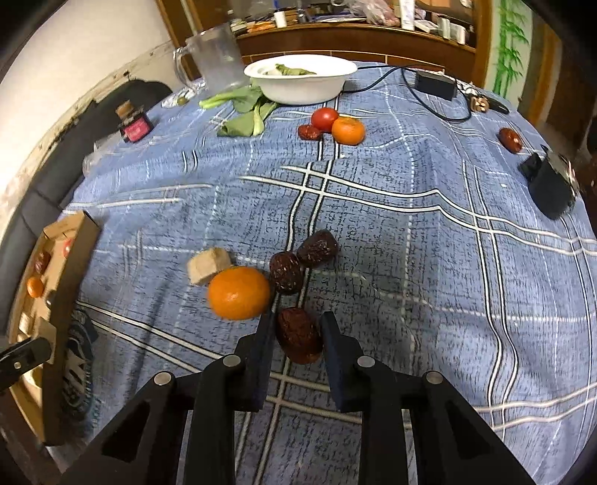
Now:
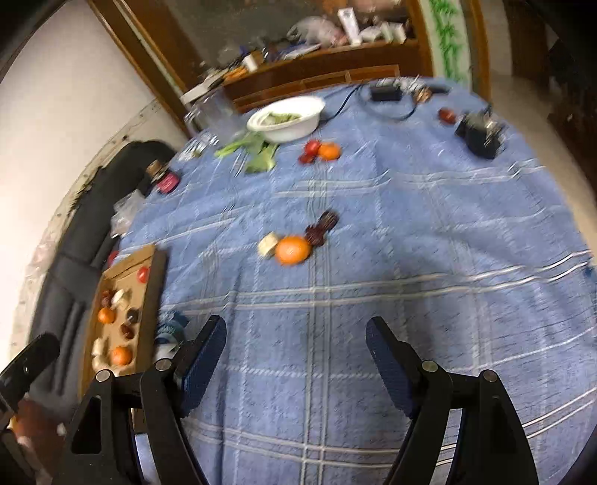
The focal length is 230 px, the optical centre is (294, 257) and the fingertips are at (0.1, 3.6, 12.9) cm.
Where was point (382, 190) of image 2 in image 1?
[417, 220]
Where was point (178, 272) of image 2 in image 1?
[101, 258]
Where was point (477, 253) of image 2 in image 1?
[523, 375]
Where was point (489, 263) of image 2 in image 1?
[528, 392]
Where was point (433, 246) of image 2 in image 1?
[476, 352]
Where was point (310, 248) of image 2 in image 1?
[272, 293]
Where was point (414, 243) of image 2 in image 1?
[453, 340]
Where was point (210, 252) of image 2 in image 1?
[135, 244]
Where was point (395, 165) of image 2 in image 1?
[443, 185]
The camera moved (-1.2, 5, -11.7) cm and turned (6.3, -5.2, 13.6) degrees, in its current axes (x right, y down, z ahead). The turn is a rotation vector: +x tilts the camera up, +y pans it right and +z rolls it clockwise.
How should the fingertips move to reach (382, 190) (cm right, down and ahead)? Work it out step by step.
Match in image 1: (417, 220)
Lens distortion: significant, but it mostly cancels in the depth
Corrected for the turn = (417, 220) rotated by (-6.3, 5.2, -13.6) degrees = (433, 213)
Disparity in x = 433 − 382 = 51 px
Pixels from centre = 433 − 294 = 139 px
Depth = (focal length × move right − pixels from centre × move ahead) / disparity = (230 × (-1.2) − 139 × (-11.7)) / 51 = (-276 − (-1626.3)) / 51 = 1350.3 / 51 = 26.5 cm
Right of the camera ≈ 11.0 cm
Down from the camera ≈ -8.4 cm
Offset = (right, down, depth) − fingertips = (11.0, -8.4, 26.5) − (0.1, 3.6, 12.9) = (10.9, -12.0, 13.6) cm
Between the fingers? no
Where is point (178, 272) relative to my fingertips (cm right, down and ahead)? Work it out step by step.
Match in image 1: (101, 258)
Lens distortion: too large to triangulate
Estimated depth ≈ 32.4 cm
Right of the camera ≈ -18.0 cm
Down from the camera ≈ 2.3 cm
Offset = (right, down, depth) − fingertips = (-18.0, 2.3, 32.4) − (0.1, 3.6, 12.9) = (-18.1, -1.3, 19.5) cm
Between the fingers? no
